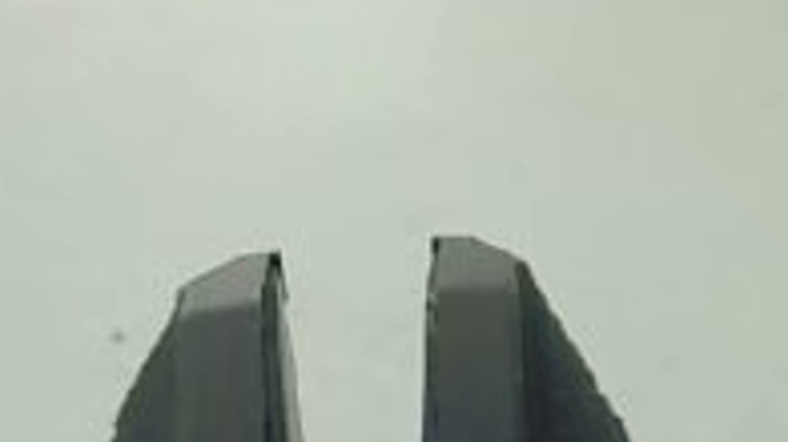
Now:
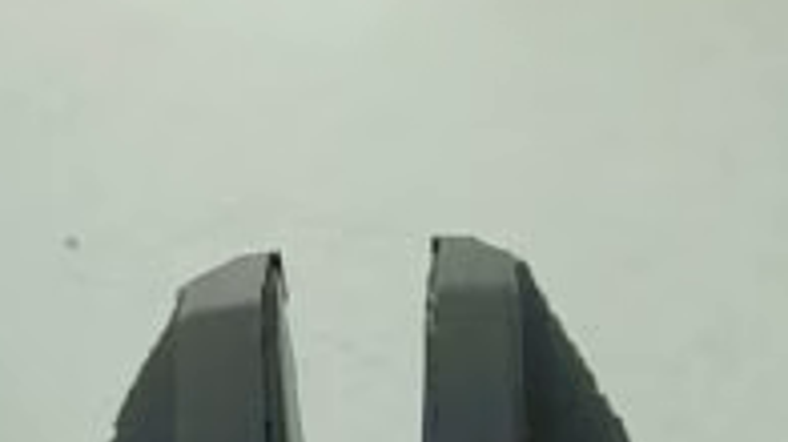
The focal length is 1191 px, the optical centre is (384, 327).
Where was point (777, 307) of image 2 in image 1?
[780, 401]
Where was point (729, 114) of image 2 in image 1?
[738, 203]
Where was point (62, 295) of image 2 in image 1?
[85, 374]
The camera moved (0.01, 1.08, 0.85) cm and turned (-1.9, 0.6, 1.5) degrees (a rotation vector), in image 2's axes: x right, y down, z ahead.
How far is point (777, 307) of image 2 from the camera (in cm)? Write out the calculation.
Same point in image 1: (780, 401)
Lens distortion: small
Corrected for the turn = (780, 401) rotated by (1.9, -0.6, -1.5) degrees = (767, 351)
Parallax in y = 351 - 307 = 44 px
Pixels from centre = 351 - 327 = 24 px
Depth = (focal length · move down - pixels from centre · move ahead) / parallax = (1191 · 1.08 - 24 · 0.85) / 44 = (1286.28 - 20.4) / 44 = 1265.88 / 44 = 28.8 cm
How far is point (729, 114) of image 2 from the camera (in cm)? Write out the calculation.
Same point in image 1: (738, 203)
Lens distortion: small
Corrected for the turn = (738, 203) rotated by (1.9, -0.6, -1.5) degrees = (722, 154)
Parallax in y = 154 - 114 = 40 px
Pixels from centre = 154 - 327 = -173 px
Depth = (focal length · move down - pixels from centre · move ahead) / parallax = (1191 · 1.08 - (-173) · 0.85) / 40 = (1286.28 - (-147.05)) / 40 = 1433.33 / 40 = 35.8 cm
